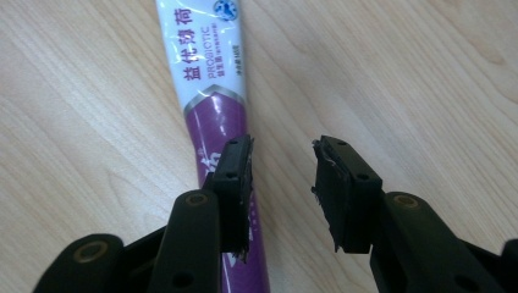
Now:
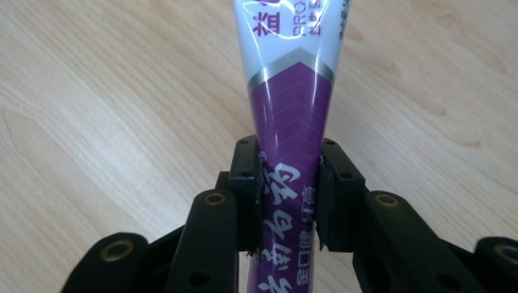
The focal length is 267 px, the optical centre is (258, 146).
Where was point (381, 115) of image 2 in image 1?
[430, 56]
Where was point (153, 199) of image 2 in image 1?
[145, 130]
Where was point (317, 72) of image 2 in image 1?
moved
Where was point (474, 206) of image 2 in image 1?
[513, 172]
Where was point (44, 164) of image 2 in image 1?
out of view
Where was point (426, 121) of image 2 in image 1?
[479, 69]
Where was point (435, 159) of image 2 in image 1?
[481, 115]
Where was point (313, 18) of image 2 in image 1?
moved
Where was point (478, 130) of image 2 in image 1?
out of view
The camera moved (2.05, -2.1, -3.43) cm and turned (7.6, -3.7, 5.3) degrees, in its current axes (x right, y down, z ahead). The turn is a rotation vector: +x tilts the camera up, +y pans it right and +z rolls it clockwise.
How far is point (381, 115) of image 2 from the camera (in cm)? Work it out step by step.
Same point in image 1: (430, 56)
Lens distortion: small
Without the rotation = (430, 56) rotated by (-7.6, 3.7, -5.3) degrees = (440, 75)
Parallax in x = 440 - 381 = 59 px
Pixels from centre = 440 - 258 = 182 px
Depth = (focal length * move right - pixels from centre * move ahead) / parallax = (267 * 2.05 - 182 * (-3.43)) / 59 = (547.35 - (-624.26)) / 59 = 1171.61 / 59 = 19.9 cm
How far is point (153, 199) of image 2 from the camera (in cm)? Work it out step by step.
Same point in image 1: (145, 130)
Lens distortion: small
Without the rotation = (145, 130) rotated by (-7.6, 3.7, -5.3) degrees = (165, 175)
Parallax in y = 175 - 199 = -24 px
Pixels from centre = 175 - 146 = 29 px
Depth = (focal length * move down - pixels from centre * move ahead) / parallax = (267 * (-2.1) - 29 * (-3.43)) / (-24) = (-560.7 - (-99.47)) / (-24) = -461.23 / (-24) = 19.2 cm
